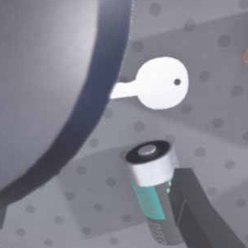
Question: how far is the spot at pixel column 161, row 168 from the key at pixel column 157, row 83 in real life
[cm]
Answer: 4.3 cm.

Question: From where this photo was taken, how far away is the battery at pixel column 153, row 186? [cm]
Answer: 14.9 cm.

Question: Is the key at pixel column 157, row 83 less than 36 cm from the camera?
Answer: Yes.

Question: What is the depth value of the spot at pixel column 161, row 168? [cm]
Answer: 14.6 cm.

